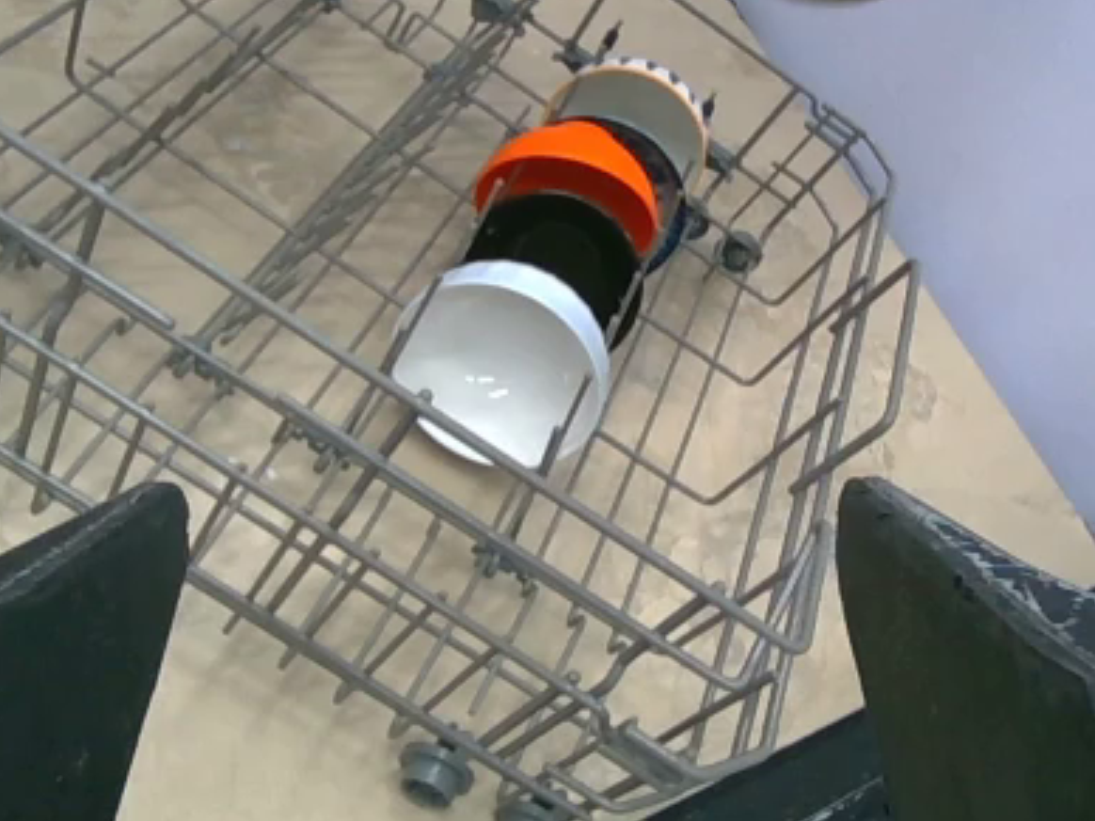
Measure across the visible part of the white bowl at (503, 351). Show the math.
Physical size: about 10.9 cm
Edges: (422, 293), (598, 411)
Size in pixels = sqrt((598 - 422)^2 + (411 - 293)^2) = 212 px
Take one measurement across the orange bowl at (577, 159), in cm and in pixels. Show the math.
Physical size: about 9.7 cm
Edges: (495, 156), (656, 200)
Size in pixels = sqrt((656 - 495)^2 + (200 - 156)^2) = 167 px
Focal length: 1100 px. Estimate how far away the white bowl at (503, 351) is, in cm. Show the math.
Distance from the camera = focal length * physical size / size in pixels = 1100 * 10.9 / 212 = 56.6 cm
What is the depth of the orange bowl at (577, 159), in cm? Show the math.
Distance from the camera = focal length * physical size / size in pixels = 1100 * 9.7 / 167 = 63.9 cm
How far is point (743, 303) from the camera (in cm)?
84.1
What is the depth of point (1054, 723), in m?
0.082
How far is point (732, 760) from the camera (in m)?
0.424
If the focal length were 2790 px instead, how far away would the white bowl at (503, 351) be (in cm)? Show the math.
Distance from the camera = focal length * physical size / size in pixels = 2790 * 10.9 / 212 = 143.4 cm
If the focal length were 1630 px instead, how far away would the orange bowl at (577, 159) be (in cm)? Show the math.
Distance from the camera = focal length * physical size / size in pixels = 1630 * 9.7 / 167 = 94.7 cm
